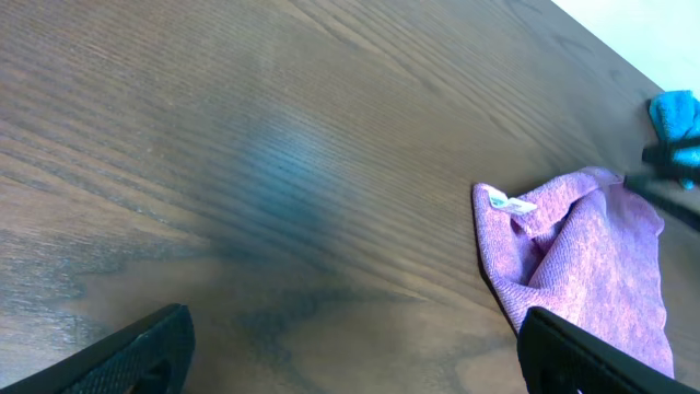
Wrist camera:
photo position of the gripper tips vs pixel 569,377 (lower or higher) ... higher
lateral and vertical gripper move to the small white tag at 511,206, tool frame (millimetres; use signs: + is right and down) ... 124, 55
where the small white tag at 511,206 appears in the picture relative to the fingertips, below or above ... above
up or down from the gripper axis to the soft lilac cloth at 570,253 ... down
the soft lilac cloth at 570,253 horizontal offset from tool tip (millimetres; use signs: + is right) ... 163
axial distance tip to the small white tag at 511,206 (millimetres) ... 174
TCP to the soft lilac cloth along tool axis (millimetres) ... 148
